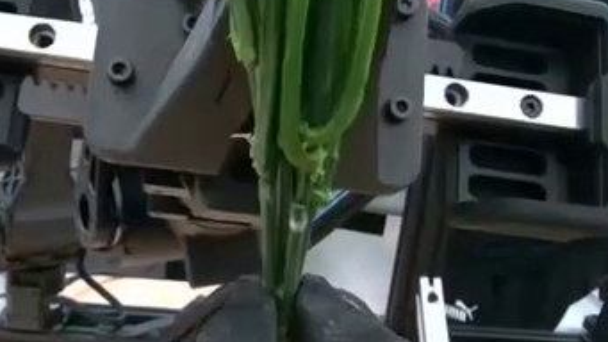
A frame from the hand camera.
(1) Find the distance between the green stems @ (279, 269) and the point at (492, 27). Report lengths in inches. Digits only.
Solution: 4.1
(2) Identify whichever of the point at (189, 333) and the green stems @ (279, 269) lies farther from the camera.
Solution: point at (189, 333)
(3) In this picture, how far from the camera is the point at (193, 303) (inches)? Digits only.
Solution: 21.4
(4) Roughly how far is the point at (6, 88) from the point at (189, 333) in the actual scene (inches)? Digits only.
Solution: 17.9
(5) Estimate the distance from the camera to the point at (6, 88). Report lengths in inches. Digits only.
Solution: 5.2
